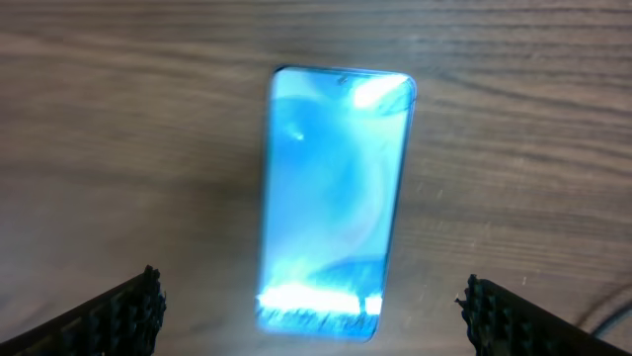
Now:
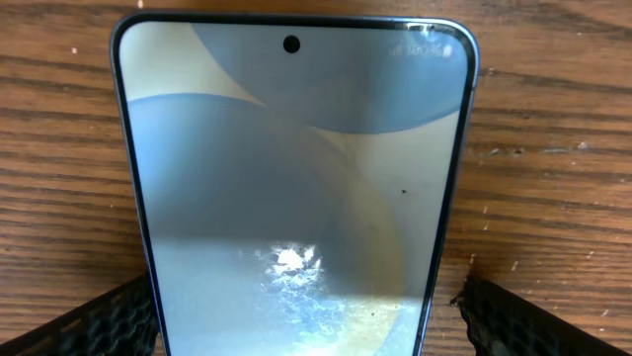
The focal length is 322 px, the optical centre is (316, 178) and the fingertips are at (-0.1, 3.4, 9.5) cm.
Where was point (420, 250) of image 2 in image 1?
[390, 180]
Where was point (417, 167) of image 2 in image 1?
[388, 138]
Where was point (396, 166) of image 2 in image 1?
[378, 137]
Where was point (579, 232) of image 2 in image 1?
[470, 177]
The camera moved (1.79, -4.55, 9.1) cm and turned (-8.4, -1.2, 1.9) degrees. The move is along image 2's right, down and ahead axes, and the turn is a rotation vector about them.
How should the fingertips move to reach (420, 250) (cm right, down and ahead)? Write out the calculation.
Match in image 1: (390, 180)
Lens distortion: small
With the camera's turn undone = (390, 180) rotated by (8.4, 1.2, -1.9) degrees = (397, 130)
Shift in y = 130 - 250 = -120 px
Pixels from centre = 130 - 178 = -48 px
Depth = (focal length * move down - pixels from centre * move ahead) / shift = (322 * (-4.55) - (-48) * 9.1) / (-120) = (-1465.1 - (-436.8)) / (-120) = -1028.3 / (-120) = 8.6 cm
Right of the camera = (x - centre x) * depth / focal length = (420 - 316) * 8.6 / 322 = 2.8 cm
Down from the camera = (y - centre y) * depth / focal length = (250 - 178) * 8.6 / 322 = 1.9 cm
From the fingertips = (right, down, depth) - fingertips = (2.8, 1.9, 8.6) - (-0.1, 3.4, 9.5) = (2.9, -1.5, -0.9) cm
Between the fingers? maybe
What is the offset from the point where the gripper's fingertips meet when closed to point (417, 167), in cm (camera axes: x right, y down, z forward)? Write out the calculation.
Match in image 1: (388, 138)
Lens distortion: small
With the camera's turn undone = (388, 138) rotated by (8.4, 1.2, -1.9) degrees = (395, 86)
Shift in y = 86 - 167 = -81 px
Pixels from centre = 86 - 178 = -92 px
Depth = (focal length * move down - pixels from centre * move ahead) / shift = (322 * (-4.55) - (-92) * 9.1) / (-81) = (-1465.1 - (-837.2)) / (-81) = -627.9 / (-81) = 7.8 cm
Right of the camera = (x - centre x) * depth / focal length = (417 - 316) * 7.8 / 322 = 2.4 cm
Down from the camera = (y - centre y) * depth / focal length = (167 - 178) * 7.8 / 322 = -0.3 cm
From the fingertips = (right, down, depth) - fingertips = (2.4, -0.3, 7.8) - (-0.1, 3.4, 9.5) = (2.5, -3.7, -1.7) cm
Between the fingers? no
